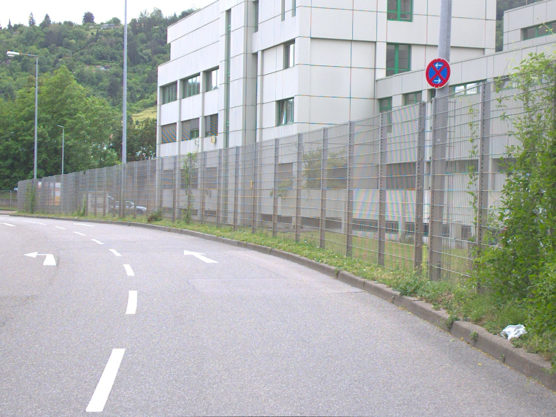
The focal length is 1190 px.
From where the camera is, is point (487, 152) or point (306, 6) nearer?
point (487, 152)

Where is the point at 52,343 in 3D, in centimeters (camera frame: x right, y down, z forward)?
(-221, 132, 1167)

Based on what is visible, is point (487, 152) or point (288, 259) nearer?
point (487, 152)

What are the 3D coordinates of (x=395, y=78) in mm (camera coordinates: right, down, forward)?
(7281, -8035, 73766)

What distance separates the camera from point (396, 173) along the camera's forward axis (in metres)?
18.9

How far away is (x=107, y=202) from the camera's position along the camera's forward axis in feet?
197

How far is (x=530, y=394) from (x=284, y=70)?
68.8m

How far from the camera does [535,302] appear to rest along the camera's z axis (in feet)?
38.4

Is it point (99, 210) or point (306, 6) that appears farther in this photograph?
point (306, 6)

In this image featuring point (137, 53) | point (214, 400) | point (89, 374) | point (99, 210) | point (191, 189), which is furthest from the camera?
point (99, 210)

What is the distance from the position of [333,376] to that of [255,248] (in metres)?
19.6

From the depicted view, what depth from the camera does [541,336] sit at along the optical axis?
10.3 meters

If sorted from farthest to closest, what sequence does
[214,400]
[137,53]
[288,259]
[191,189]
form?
[137,53]
[191,189]
[288,259]
[214,400]

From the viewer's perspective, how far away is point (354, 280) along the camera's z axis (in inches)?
733

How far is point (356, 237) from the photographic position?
849 inches

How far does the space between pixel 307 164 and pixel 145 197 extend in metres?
25.1

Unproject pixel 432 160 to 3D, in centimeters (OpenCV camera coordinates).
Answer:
(215, -67, 1664)

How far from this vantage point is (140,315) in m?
14.4

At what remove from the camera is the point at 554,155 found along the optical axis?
11.0 m

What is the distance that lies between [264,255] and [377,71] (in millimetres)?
47990

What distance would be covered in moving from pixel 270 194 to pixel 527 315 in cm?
1988

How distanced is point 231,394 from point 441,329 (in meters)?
4.53

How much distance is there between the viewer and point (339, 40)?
72.6 metres
